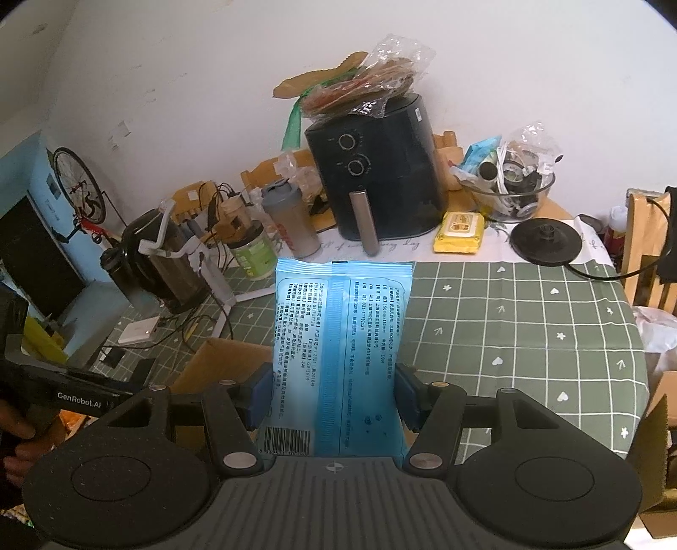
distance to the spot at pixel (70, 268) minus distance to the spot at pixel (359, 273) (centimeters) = 328.5
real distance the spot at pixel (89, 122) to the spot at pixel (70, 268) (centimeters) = 316.8
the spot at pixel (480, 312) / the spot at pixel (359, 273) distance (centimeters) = 37.6
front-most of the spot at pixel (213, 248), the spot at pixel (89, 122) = spot at pixel (213, 248)
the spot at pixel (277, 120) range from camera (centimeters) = 98.9
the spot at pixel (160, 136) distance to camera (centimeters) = 124.7
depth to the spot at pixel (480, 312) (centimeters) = 46.2
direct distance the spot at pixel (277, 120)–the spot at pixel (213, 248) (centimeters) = 50.6
